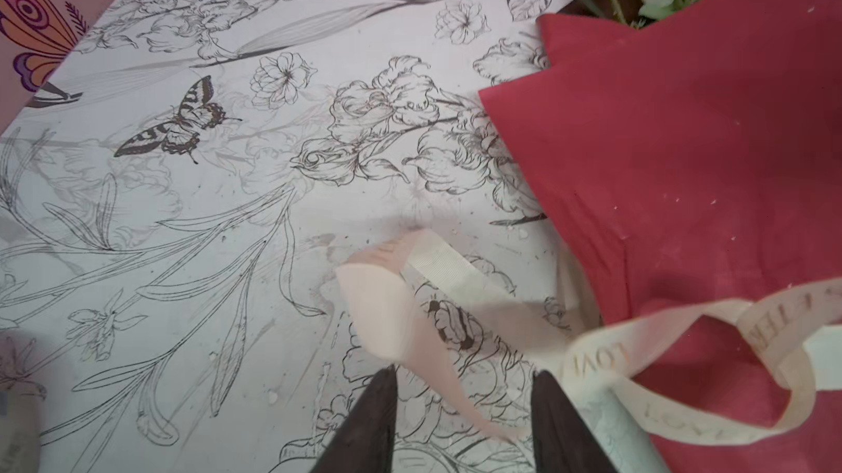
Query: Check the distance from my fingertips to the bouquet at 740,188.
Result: 220 millimetres
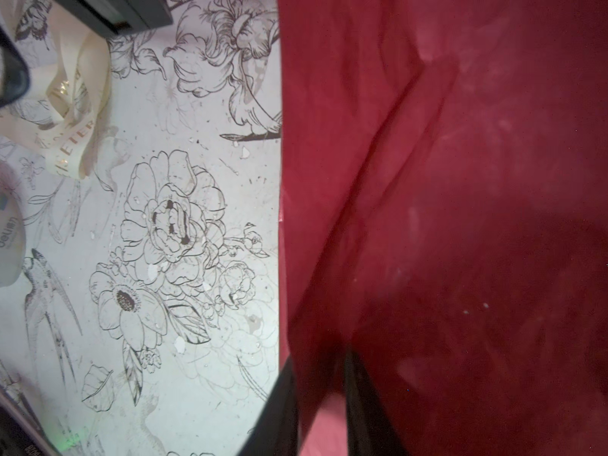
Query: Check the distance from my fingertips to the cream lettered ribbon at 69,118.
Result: 279 millimetres
